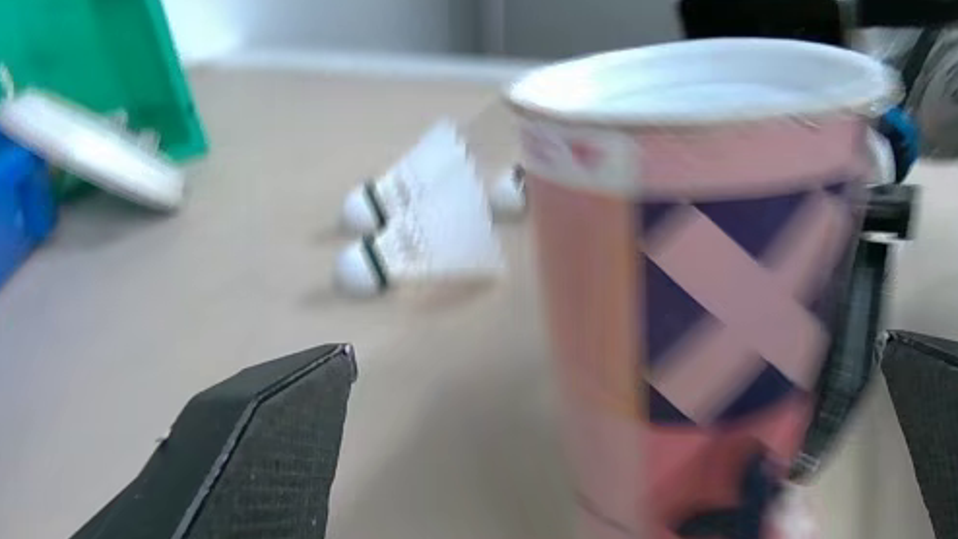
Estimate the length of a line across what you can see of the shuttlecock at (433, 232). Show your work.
Actual span: about 7.6 cm
Opposite edges: (346, 247), (492, 223)
Span in the image = sqrt((492 - 346)^2 + (247 - 223)^2) = 148 px
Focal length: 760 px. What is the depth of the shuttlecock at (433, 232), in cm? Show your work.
Distance from the camera = focal length * actual span / span in the image = 760 * 7.6 / 148 = 39.0 cm
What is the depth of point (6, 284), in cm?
40.8
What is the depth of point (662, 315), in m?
0.136
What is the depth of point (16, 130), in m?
0.400
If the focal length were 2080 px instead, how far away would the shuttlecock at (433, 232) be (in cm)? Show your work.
Distance from the camera = focal length * actual span / span in the image = 2080 * 7.6 / 148 = 106.8 cm
